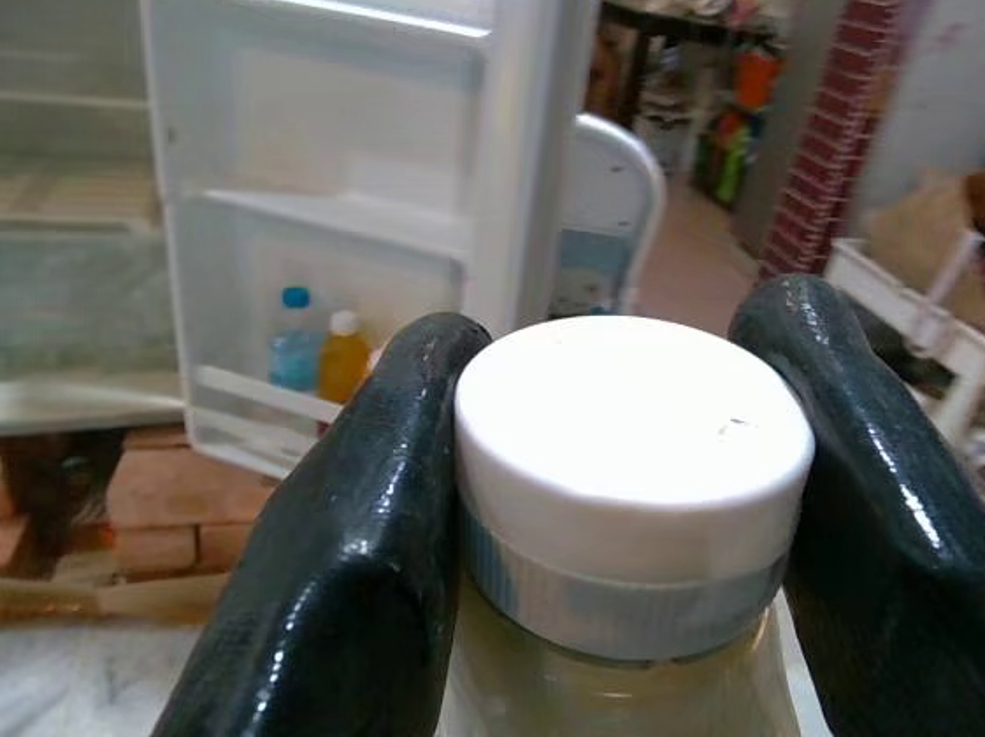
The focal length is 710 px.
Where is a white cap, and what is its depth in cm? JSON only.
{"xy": [634, 455], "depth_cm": 6.4}
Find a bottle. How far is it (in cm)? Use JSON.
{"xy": [294, 343], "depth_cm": 80.4}
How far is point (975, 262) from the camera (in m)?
1.164
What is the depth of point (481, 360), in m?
0.076
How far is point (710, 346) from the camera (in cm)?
8.0
